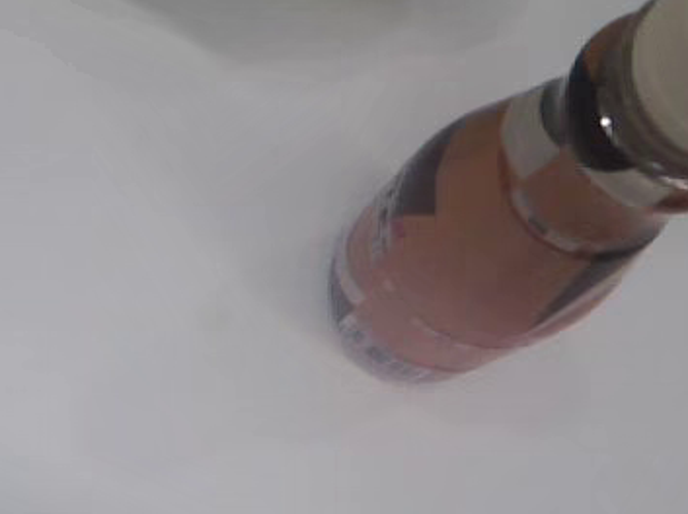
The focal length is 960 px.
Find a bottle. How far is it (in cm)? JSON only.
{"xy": [517, 219], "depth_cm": 19.2}
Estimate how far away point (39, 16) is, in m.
0.291
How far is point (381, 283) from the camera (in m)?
0.241
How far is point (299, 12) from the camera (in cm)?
30.4
